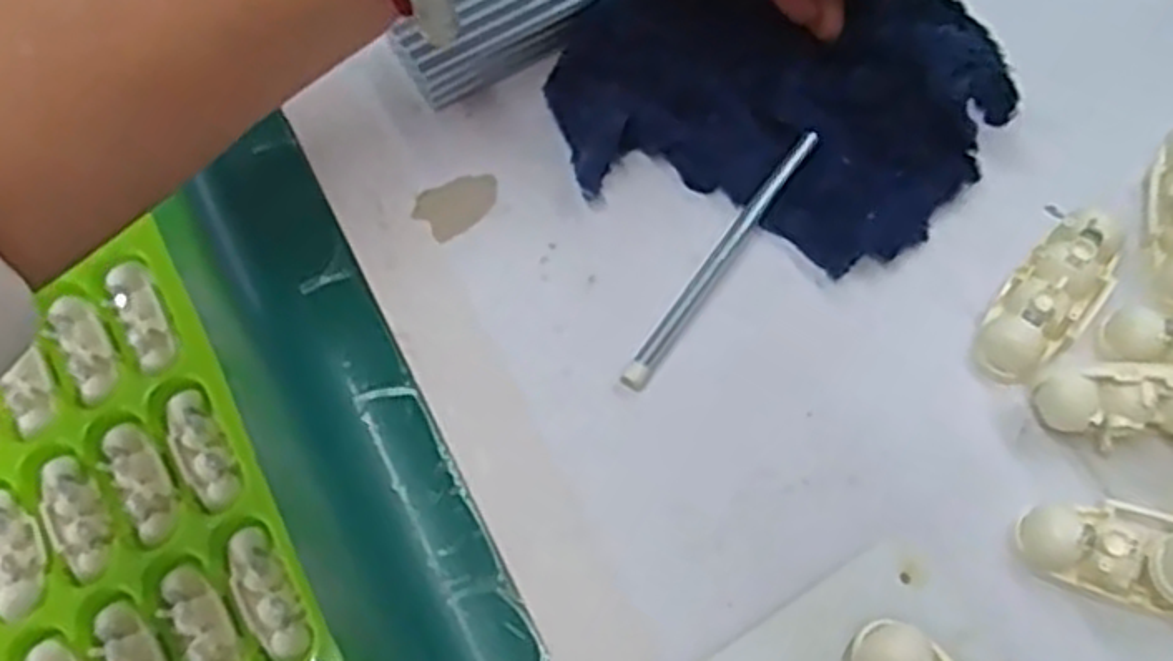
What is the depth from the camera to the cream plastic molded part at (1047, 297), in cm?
32.1
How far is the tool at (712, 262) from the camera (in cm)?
33.2
